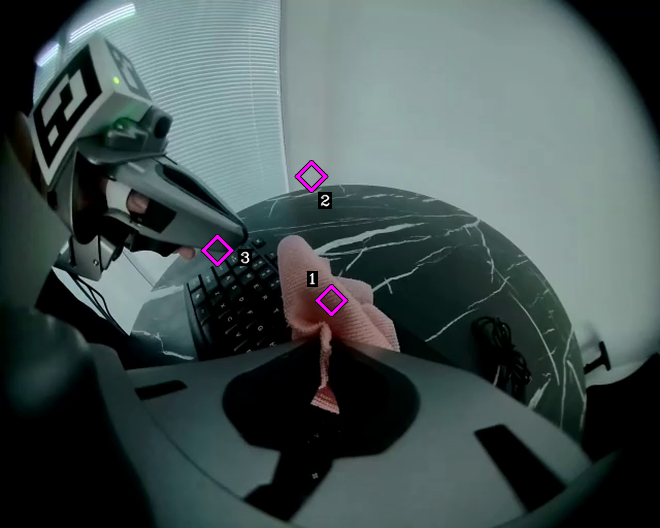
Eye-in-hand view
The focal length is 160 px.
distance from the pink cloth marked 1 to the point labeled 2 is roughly 44.5 inches
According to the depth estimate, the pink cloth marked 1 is 4.4 inches from the camera.
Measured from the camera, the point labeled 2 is 40.7 inches away.
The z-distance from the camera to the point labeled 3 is 4.1 inches.
